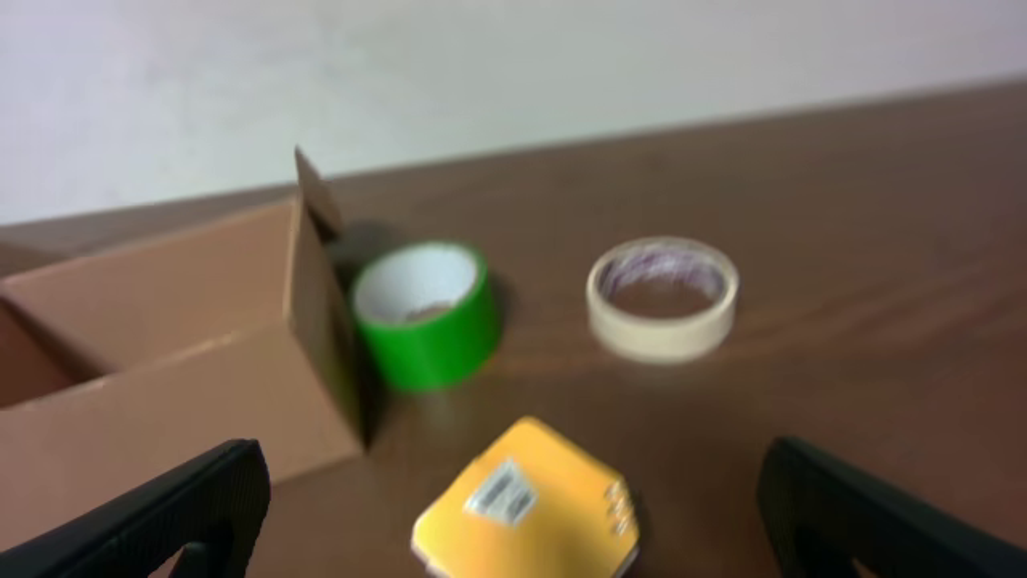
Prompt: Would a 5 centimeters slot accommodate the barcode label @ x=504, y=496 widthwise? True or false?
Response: True.

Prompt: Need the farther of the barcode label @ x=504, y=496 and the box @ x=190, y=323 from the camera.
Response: The box.

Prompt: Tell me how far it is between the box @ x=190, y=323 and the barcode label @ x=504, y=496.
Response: Around 0.260 meters.

